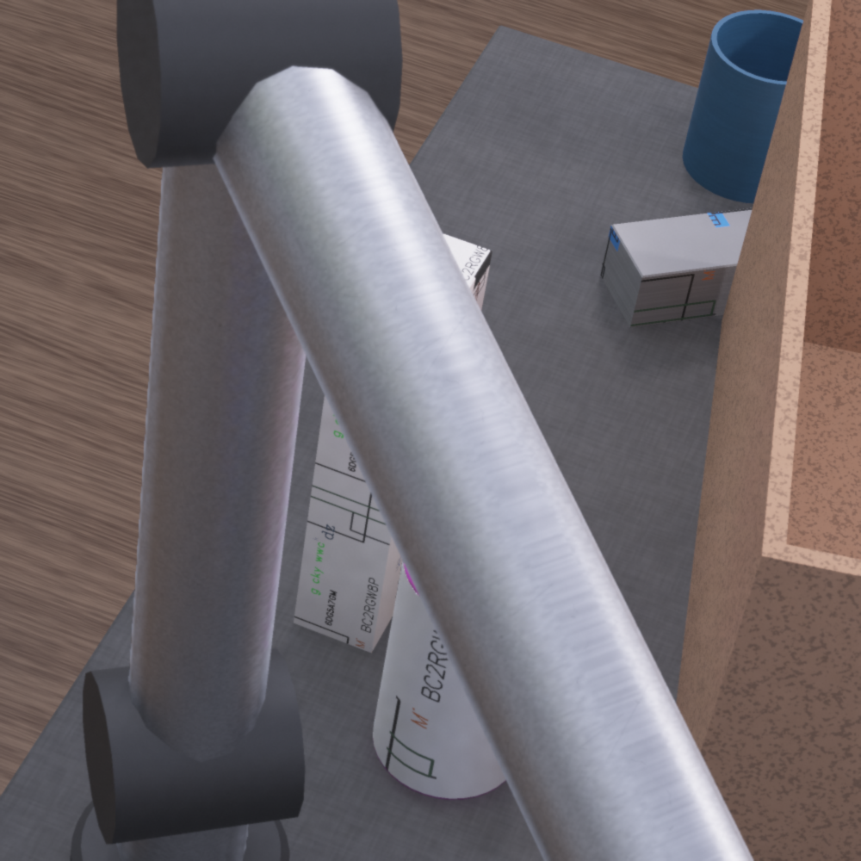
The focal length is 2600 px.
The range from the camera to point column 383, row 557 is 115.2 centimeters.
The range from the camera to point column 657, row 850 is 69.9 centimeters.
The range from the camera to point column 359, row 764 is 114.7 centimeters.
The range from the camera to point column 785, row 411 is 101.9 centimeters.
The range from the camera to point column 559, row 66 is 155.4 centimeters.
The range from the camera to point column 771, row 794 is 104.7 centimeters.
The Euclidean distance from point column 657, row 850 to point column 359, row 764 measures 45.9 centimeters.
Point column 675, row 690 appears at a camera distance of 120.2 centimeters.
